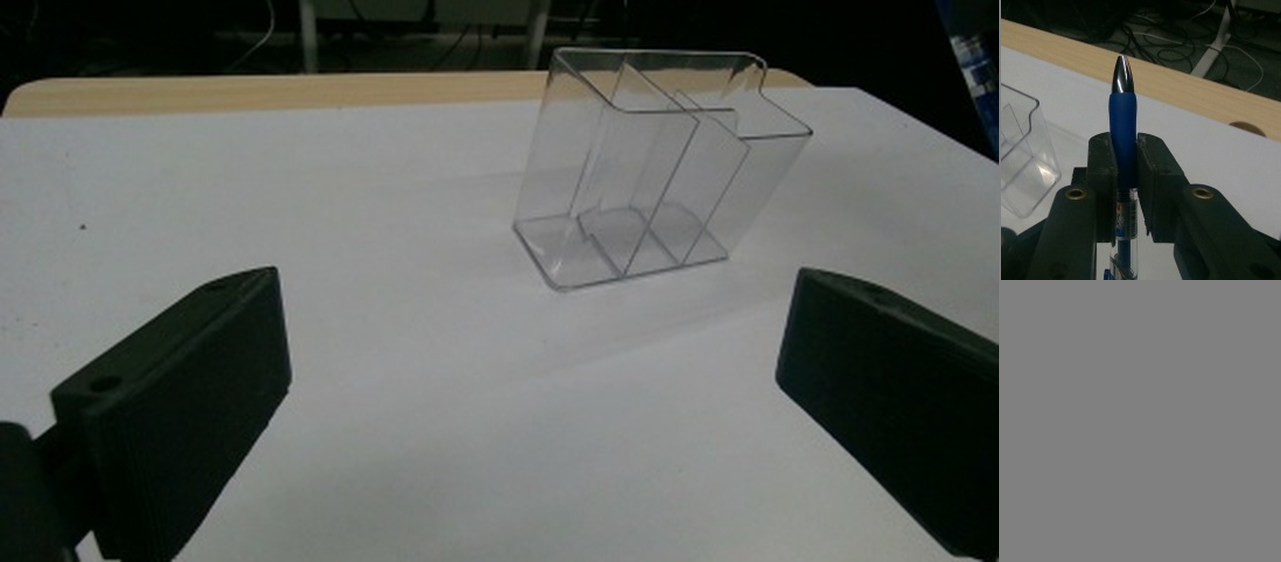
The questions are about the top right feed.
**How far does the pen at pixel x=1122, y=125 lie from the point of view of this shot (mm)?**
86 millimetres.

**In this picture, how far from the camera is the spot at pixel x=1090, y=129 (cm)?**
28.7 centimetres.

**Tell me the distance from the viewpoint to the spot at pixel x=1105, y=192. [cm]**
6.9 centimetres.

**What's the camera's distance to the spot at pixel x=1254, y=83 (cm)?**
135.9 centimetres.

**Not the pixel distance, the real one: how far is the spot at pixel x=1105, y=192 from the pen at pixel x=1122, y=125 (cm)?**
2.6 centimetres.

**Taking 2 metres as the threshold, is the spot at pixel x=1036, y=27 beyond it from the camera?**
No.

